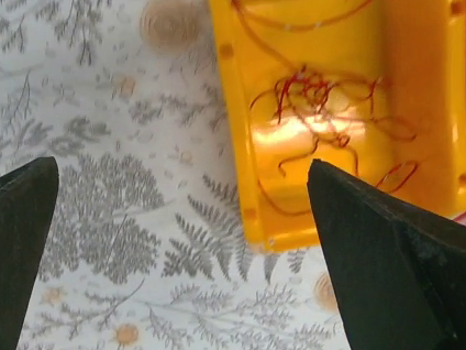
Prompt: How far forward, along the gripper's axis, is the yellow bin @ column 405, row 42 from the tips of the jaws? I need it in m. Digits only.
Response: 0.112

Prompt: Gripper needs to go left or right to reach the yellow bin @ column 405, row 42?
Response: right

